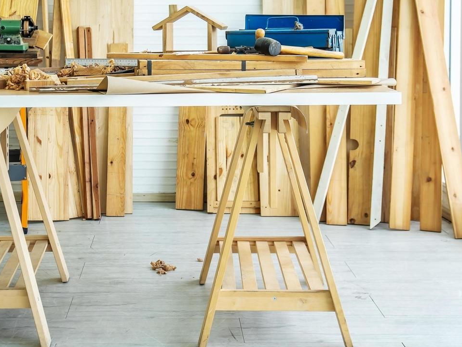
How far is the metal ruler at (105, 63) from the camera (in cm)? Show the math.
Opposite edges: (65, 62), (137, 63)
Physical span ≈ 37.1 cm
Span in the image = √((137 - 65)² + (63 - 62)²) = 72 px
Focal length ≈ 620 px
Distance = focal length × physical span / span in the image = 620 × 37.1 / 72 = 319.5 cm
